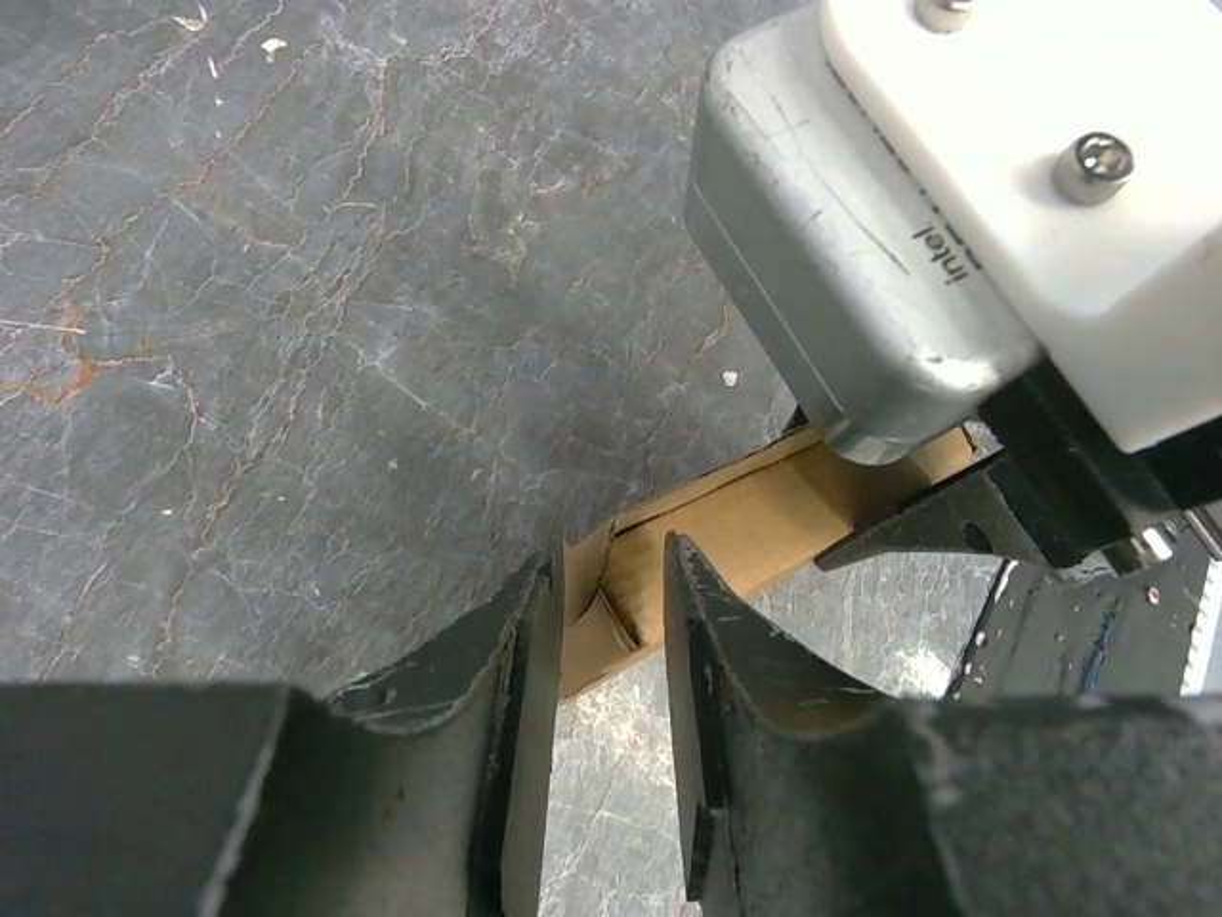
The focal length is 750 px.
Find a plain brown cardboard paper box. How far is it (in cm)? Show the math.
Position in the image: (760, 514)
Opposite edges: (710, 472), (773, 580)
Span in pixels = sqrt((773 - 710)^2 + (580 - 472)^2) = 125 px
True span: about 3.0 cm
Depth = focal length * true span / span in pixels = 750 * 3.0 / 125 = 18.0 cm
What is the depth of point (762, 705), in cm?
6.9
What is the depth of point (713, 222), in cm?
8.2
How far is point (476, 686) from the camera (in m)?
0.078
